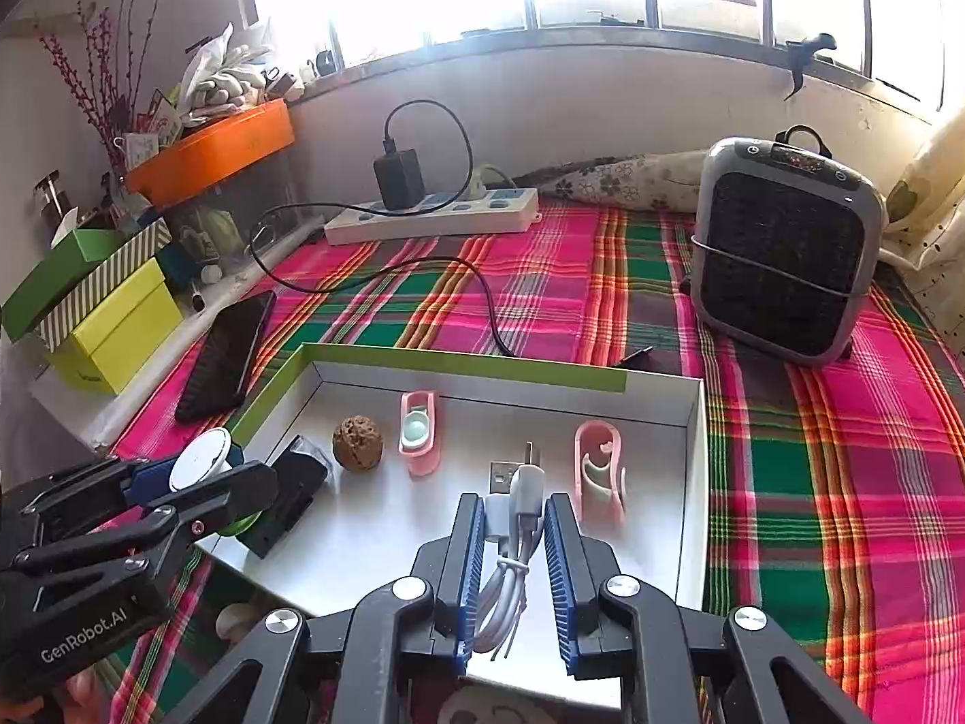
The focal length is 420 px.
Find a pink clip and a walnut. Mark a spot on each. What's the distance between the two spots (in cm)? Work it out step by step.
Pink clip: pixel (599, 470), depth ≈ 18.2 cm
Walnut: pixel (358, 444), depth ≈ 20.1 cm
Gap across the image ≈ 11.7 cm
Depth gap = 20.1 − 18.2 = 1.9 cm
Total distance = √(gap across the image² + depth gap²) = √(11.7² + 1.9²) = 11.9 cm
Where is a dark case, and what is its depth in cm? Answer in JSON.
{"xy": [288, 490], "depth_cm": 18.9}
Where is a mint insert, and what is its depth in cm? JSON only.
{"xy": [419, 432], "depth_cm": 20.0}
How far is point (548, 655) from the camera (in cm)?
14.2
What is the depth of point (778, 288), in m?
0.203
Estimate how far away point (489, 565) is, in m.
0.120
